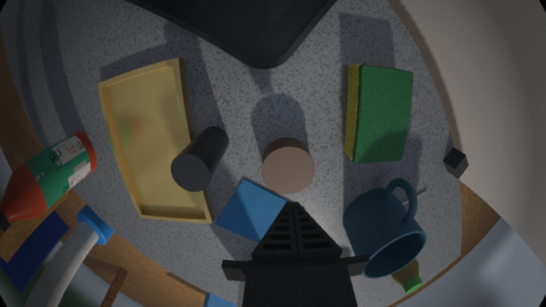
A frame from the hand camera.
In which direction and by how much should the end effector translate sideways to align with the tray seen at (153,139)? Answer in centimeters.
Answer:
left: 15.4
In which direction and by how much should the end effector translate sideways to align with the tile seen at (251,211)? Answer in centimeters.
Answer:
left: 4.4
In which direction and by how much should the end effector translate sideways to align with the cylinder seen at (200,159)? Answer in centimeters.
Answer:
left: 6.6
